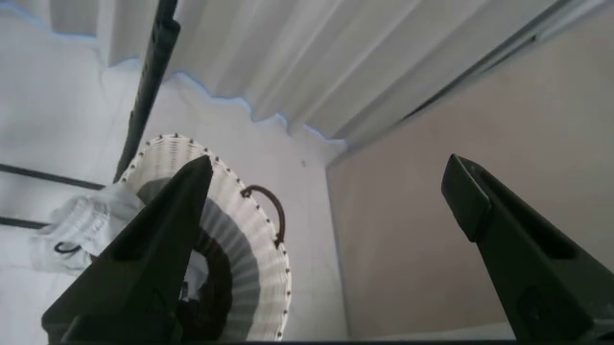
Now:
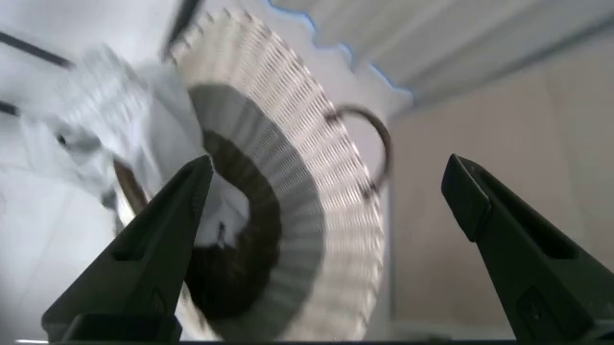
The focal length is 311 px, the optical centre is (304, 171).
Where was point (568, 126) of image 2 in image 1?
[447, 158]
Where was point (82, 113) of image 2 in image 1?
[70, 234]
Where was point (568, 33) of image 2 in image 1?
[443, 84]
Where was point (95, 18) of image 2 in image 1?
[65, 135]
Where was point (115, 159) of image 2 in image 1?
[91, 254]
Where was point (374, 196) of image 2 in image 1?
[281, 244]
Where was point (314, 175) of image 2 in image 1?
[245, 233]
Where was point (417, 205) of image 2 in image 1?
[357, 237]
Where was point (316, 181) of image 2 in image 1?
[247, 237]
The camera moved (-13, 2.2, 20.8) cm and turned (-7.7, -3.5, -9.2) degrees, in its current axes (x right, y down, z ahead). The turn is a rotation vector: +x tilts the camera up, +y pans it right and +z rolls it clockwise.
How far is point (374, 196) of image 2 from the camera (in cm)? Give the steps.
In image 1: (281, 244)
Lens distortion: small
Without the rotation = (281, 244) rotated by (7.7, 3.5, 9.2) degrees = (292, 198)
Disparity in x = 292 - 374 = -82 px
Pixels from centre = 292 - 304 = -12 px
Depth = (focal length * move right - pixels from centre * move ahead) / disparity = (311 * (-13) - (-12) * 20.8) / (-82) = (-4043 - (-249.6)) / (-82) = -3793.4 / (-82) = 46.3 cm
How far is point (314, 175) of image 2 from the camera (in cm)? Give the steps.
In image 1: (245, 233)
Lens distortion: small
Without the rotation = (245, 233) rotated by (7.7, 3.5, 9.2) degrees = (260, 182)
Disparity in x = 260 - 314 = -54 px
Pixels from centre = 260 - 304 = -44 px
Depth = (focal length * move right - pixels from centre * move ahead) / disparity = (311 * (-13) - (-44) * 20.8) / (-54) = (-4043 - (-915.2)) / (-54) = -3127.8 / (-54) = 57.9 cm
